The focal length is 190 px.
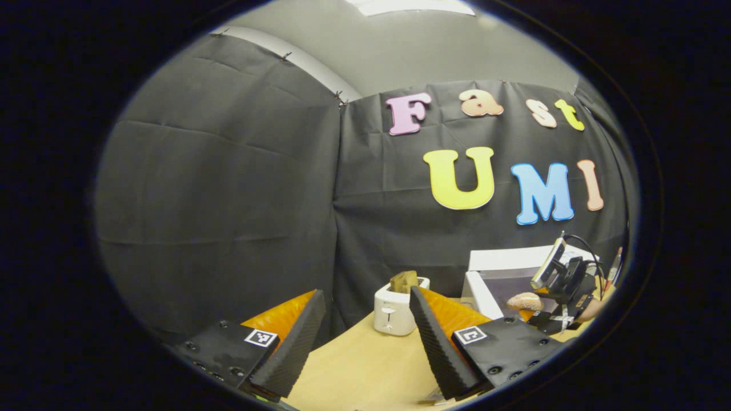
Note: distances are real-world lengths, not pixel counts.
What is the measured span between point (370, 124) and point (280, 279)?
1.102 m

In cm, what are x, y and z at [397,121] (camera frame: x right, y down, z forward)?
(19.9, -60.9, 98.0)

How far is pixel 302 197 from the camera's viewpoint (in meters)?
0.814

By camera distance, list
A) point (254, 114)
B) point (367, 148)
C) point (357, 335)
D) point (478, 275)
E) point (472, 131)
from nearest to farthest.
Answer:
point (478, 275), point (357, 335), point (254, 114), point (472, 131), point (367, 148)

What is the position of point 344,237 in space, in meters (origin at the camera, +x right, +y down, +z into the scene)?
(-0.108, 0.163, 0.951)

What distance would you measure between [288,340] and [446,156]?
3.099ft

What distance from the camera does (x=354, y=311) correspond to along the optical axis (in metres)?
0.908

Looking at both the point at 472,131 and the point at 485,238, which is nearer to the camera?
the point at 485,238

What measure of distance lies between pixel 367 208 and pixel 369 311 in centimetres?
64.7

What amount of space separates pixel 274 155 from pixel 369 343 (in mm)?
892

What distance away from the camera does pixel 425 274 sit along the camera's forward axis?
0.758 meters

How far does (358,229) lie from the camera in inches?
36.60

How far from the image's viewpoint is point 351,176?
3.247 ft

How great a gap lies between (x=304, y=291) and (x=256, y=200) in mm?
501

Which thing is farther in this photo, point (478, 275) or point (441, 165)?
point (441, 165)

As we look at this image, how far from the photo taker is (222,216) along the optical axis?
1.650 ft

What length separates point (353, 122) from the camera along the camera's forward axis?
111.6cm

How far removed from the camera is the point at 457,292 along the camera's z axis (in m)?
0.672

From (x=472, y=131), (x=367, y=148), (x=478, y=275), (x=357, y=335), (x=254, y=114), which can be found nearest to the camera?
(x=478, y=275)

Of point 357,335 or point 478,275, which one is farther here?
point 357,335

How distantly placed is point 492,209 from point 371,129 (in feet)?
2.799

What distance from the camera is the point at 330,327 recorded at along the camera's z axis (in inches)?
32.85

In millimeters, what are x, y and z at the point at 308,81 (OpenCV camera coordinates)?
(-379, -970, 886)
